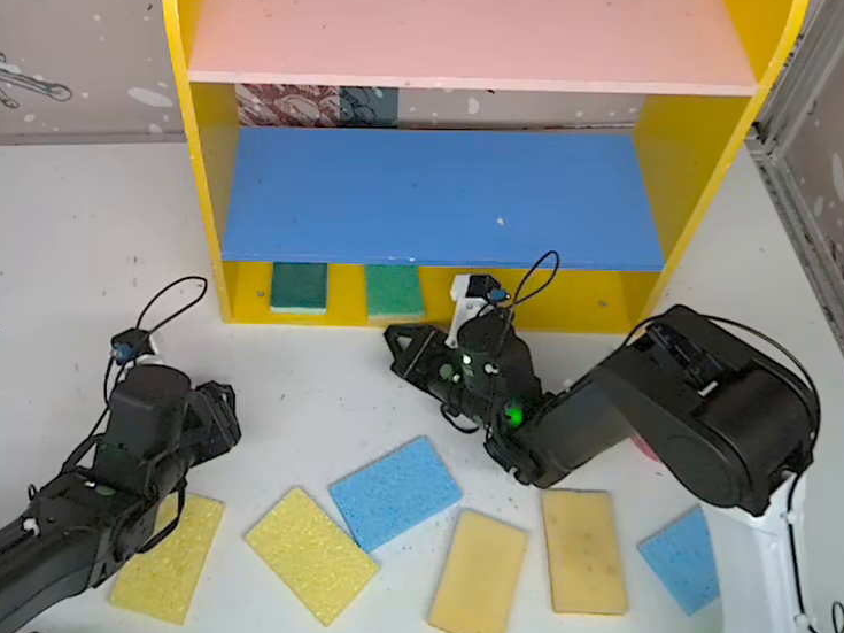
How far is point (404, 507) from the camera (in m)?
0.868
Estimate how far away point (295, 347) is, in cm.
100.8
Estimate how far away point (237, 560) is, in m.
0.853
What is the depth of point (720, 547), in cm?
61.0
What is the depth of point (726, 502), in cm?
54.6
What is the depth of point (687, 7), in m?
0.778
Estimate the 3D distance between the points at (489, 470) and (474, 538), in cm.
8.0
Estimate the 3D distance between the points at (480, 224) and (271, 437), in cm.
33.5
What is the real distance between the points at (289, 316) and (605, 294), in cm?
39.5
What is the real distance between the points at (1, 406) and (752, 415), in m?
0.792
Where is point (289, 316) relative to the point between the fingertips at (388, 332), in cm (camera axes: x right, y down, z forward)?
-12.0, -1.6, 2.5
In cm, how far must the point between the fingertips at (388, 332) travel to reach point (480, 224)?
17.3
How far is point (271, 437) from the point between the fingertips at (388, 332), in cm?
18.5
